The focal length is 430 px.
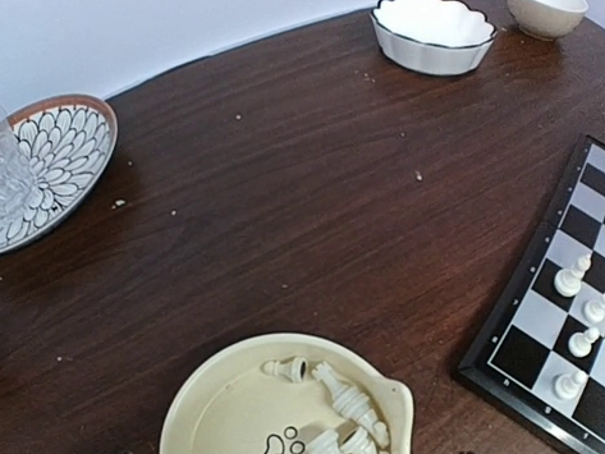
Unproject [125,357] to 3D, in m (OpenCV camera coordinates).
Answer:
(-0.118, 0.086, 0.262)

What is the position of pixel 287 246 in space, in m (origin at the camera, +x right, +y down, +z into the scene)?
(-0.011, 0.014, 0.309)

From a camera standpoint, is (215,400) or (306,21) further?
(306,21)

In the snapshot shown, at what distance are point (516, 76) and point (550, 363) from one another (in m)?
0.344

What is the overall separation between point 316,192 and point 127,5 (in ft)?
1.023

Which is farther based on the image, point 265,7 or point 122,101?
point 265,7

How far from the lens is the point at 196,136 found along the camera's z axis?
1.283ft

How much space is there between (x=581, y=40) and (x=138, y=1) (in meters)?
0.594

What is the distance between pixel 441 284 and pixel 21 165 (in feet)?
1.182

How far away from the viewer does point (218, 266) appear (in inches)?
11.88

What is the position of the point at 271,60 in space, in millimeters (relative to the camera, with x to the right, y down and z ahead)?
(-34, -190, 466)

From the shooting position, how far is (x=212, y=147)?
14.93 inches

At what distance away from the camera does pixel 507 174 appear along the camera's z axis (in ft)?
1.121

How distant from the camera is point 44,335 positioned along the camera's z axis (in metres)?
0.273

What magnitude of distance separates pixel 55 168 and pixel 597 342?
0.473 m

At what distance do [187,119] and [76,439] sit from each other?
305 mm

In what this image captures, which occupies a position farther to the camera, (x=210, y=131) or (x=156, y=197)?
(x=210, y=131)

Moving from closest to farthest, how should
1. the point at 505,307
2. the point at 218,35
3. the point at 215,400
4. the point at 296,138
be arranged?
the point at 215,400 < the point at 505,307 < the point at 296,138 < the point at 218,35

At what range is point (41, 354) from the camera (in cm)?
26.4

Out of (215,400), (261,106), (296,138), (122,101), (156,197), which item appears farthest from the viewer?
(122,101)

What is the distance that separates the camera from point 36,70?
0.402 meters

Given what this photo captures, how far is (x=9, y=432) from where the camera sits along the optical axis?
0.227 metres

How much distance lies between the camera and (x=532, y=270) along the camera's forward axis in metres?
0.267
